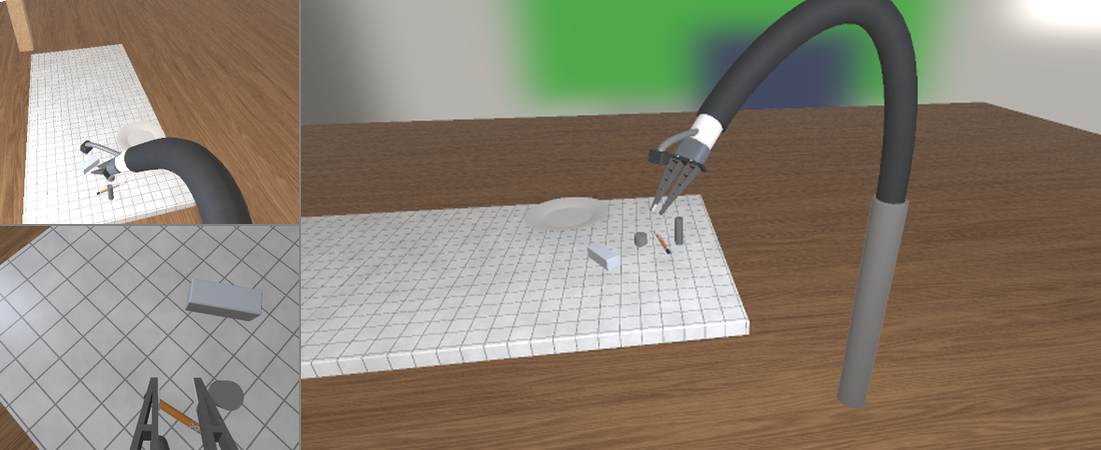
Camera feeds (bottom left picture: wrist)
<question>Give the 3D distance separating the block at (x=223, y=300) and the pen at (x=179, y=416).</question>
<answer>~0.130m</answer>
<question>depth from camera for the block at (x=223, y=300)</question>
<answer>It's 0.192m away.</answer>
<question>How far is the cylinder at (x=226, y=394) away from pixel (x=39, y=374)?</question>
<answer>I'd say 0.198m.</answer>
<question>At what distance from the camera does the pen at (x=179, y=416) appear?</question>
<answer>I'd say 0.182m.</answer>
